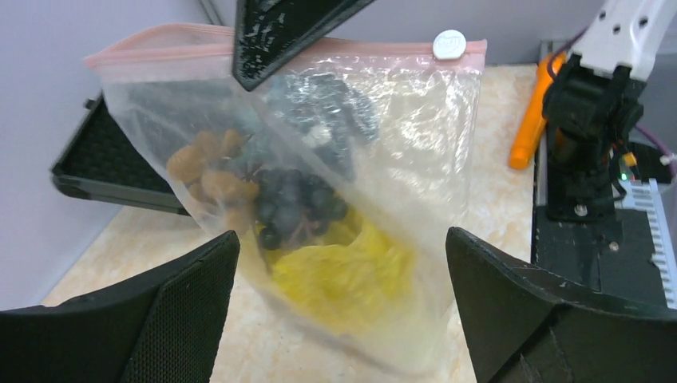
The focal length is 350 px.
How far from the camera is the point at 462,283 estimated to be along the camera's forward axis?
127 mm

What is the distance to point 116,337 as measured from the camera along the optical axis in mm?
68

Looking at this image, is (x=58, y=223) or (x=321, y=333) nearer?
(x=321, y=333)

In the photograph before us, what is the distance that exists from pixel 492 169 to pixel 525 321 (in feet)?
1.483

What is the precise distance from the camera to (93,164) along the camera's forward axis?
49.5 cm

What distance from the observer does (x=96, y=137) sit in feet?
1.726

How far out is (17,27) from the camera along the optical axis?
528mm

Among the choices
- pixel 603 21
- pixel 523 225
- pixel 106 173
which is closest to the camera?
pixel 603 21

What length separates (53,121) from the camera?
1.898 feet

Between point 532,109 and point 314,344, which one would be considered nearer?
point 314,344

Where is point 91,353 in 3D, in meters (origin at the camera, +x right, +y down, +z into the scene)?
(-0.046, 0.029, 0.062)

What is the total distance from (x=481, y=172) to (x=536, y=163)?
0.076 meters

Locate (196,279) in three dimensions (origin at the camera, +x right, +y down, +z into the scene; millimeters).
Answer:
(-45, 27, 105)

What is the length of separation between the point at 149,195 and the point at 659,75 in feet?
2.583

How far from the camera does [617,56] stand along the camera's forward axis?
0.334 metres

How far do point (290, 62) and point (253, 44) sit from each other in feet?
0.070

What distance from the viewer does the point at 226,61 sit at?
166 mm

